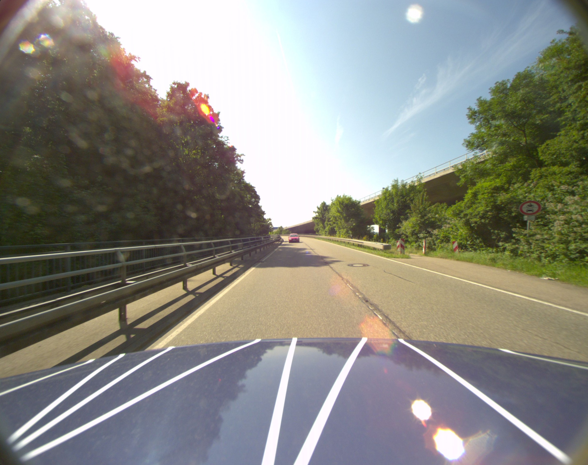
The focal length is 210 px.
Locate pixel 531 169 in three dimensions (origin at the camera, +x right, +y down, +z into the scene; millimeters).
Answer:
(14281, -3952, 12492)

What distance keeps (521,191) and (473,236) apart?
342 centimetres

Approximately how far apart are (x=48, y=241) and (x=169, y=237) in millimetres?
15160

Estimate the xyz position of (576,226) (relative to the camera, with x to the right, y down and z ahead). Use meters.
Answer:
(9.33, -0.27, 6.85)

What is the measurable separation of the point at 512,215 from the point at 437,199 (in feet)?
107

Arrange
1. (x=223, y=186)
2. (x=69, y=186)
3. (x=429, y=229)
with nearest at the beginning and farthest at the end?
(x=69, y=186) < (x=429, y=229) < (x=223, y=186)

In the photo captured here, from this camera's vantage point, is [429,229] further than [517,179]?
Yes

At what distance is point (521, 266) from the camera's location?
8.03 m

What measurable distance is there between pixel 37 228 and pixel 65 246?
1.27 meters

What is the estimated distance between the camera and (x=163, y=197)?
21858 mm

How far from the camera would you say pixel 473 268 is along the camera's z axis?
10.1 m

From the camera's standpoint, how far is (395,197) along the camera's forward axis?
2369cm

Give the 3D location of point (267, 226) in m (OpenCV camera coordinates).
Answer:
(-8.63, -2.71, 64.51)

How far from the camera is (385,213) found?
2447 cm

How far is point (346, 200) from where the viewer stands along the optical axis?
119 ft

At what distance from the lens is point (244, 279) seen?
771 centimetres

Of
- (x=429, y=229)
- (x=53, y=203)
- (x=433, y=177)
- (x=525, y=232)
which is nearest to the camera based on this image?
(x=525, y=232)

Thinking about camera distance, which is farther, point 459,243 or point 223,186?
point 223,186

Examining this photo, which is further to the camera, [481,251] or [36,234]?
[481,251]

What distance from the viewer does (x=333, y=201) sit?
45560mm

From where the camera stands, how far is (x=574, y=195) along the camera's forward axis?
24.8ft

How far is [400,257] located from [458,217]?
12.3ft

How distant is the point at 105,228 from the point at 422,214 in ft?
72.1
